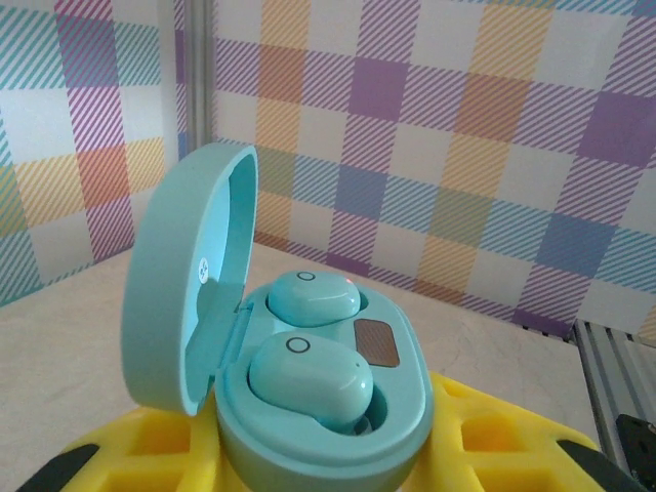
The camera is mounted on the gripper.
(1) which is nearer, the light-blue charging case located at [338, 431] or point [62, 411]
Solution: light-blue charging case located at [338, 431]
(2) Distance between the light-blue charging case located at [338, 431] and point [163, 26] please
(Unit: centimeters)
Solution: 76.6
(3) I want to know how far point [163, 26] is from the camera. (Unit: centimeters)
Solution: 66.0
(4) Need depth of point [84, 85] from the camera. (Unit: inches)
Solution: 22.1
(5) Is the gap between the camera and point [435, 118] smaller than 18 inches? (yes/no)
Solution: no
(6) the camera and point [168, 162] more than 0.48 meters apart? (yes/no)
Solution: yes
